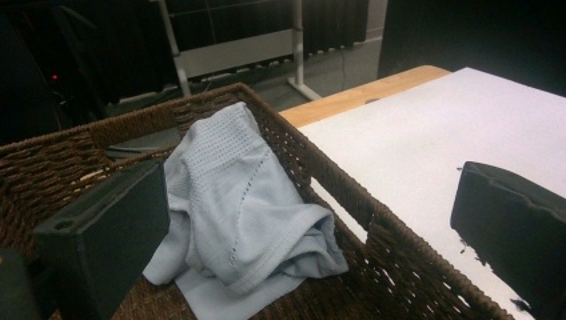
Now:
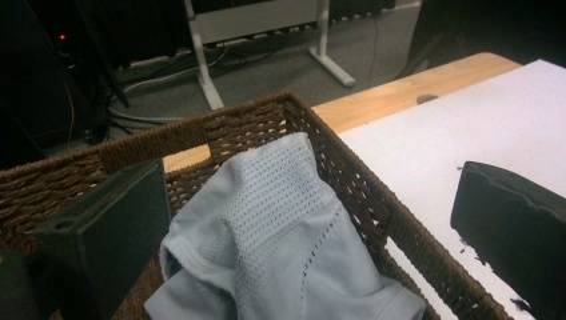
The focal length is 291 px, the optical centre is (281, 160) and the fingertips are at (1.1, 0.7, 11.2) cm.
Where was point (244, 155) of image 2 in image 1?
[199, 121]
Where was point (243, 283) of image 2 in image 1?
[193, 197]
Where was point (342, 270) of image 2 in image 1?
[269, 192]
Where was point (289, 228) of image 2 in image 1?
[230, 164]
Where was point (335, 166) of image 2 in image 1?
[274, 132]
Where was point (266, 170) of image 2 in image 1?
[213, 125]
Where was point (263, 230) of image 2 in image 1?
[209, 163]
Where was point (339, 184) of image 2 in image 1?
[276, 145]
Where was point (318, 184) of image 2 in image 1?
[250, 133]
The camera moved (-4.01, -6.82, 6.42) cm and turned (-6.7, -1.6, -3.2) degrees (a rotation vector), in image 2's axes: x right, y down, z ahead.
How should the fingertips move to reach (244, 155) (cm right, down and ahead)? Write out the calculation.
Match in image 1: (199, 121)
Lens distortion: small
Without the rotation = (199, 121) rotated by (6.7, 1.6, 3.2) degrees = (209, 82)
Parallax in y = 82 − 155 = -73 px
Pixels from centre = 82 − 160 = -78 px
Depth = (focal length × move down − pixels from centre × move ahead) ÷ parallax = (291 × (-6.82) − (-78) × 6.42) ÷ (-73) = (-1984.62 − (-500.76)) ÷ (-73) = -1483.86 ÷ (-73) = 20.3 cm
Right of the camera = (x − centre x) × depth ÷ focal length = (244 − 281) × 20.3 ÷ 291 = -2.6 cm
Down from the camera = (y − centre y) × depth ÷ focal length = (155 − 160) × 20.3 ÷ 291 = -0.3 cm
Offset = (right, down, depth) − fingertips = (-2.6, -0.3, 20.3) − (1.1, 0.7, 11.2) = (-3.7, -1.0, 9.1) cm
Would the fingertips close on that exact spot? no
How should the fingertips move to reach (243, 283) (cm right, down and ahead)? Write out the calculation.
Match in image 1: (193, 197)
Lens distortion: small
Without the rotation = (193, 197) rotated by (6.7, 1.6, 3.2) degrees = (201, 158)
Parallax in y = 158 − 283 = -125 px
Pixels from centre = 158 − 160 = -2 px
Depth = (focal length × move down − pixels from centre × move ahead) ÷ parallax = (291 × (-6.82) − (-2) × 6.42) ÷ (-125) = (-1984.62 − (-12.84)) ÷ (-125) = -1971.78 ÷ (-125) = 15.8 cm
Right of the camera = (x − centre x) × depth ÷ focal length = (243 − 281) × 15.8 ÷ 291 = -2.1 cm
Down from the camera = (y − centre y) × depth ÷ focal length = (283 − 160) × 15.8 ÷ 291 = 6.7 cm
Offset = (right, down, depth) − fingertips = (-2.1, 6.7, 15.8) − (1.1, 0.7, 11.2) = (-3.2, 6.0, 4.6) cm
Would the fingertips close on that exact spot? no
